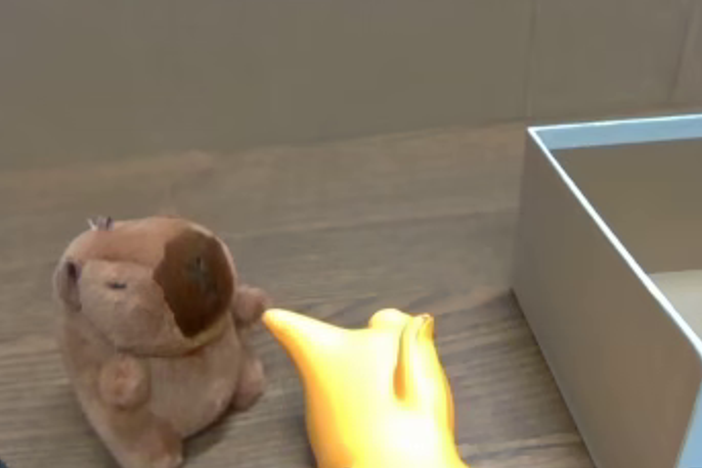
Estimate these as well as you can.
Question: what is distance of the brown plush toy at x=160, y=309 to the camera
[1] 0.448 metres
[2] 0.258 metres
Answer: [2]

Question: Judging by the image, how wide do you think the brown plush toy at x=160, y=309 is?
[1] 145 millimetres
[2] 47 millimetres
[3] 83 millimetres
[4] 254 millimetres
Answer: [3]

